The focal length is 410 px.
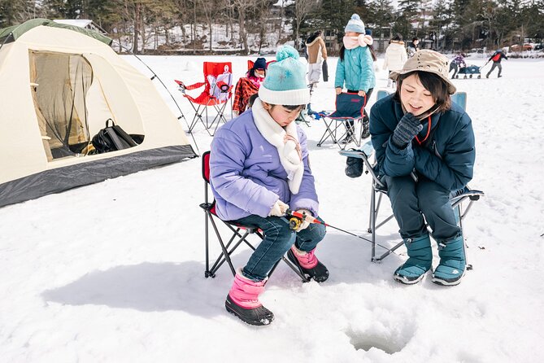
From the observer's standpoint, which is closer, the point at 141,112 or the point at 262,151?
the point at 262,151

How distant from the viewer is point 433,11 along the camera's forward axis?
44250 millimetres

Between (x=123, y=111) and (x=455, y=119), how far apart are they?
4.27 meters

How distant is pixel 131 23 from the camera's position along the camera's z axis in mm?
38281

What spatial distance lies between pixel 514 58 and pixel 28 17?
4133cm

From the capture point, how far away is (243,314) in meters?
2.03

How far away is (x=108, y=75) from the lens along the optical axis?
511 cm

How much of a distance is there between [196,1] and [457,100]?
43.7 metres

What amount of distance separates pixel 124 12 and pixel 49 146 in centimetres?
3535

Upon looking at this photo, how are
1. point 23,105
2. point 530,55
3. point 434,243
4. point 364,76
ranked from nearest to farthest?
1. point 434,243
2. point 23,105
3. point 364,76
4. point 530,55

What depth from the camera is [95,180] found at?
4.27 meters

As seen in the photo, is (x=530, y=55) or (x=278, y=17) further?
(x=278, y=17)

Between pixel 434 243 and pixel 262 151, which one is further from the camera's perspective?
pixel 434 243

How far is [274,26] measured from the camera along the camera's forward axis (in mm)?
44312

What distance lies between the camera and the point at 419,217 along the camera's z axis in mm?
2305

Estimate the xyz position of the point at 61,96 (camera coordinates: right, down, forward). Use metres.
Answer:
(-2.68, -1.08, 5.16)

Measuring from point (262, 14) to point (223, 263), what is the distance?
4221 centimetres

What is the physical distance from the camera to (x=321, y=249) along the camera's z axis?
2.82 meters

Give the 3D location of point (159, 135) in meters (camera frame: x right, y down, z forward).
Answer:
(-1.31, -0.54, 4.75)

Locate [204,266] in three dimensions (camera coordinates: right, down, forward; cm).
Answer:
(-44, 55, 265)

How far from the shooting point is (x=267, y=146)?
2.09 m

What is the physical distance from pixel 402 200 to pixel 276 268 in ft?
2.88

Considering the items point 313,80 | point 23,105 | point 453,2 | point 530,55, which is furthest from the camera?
point 453,2
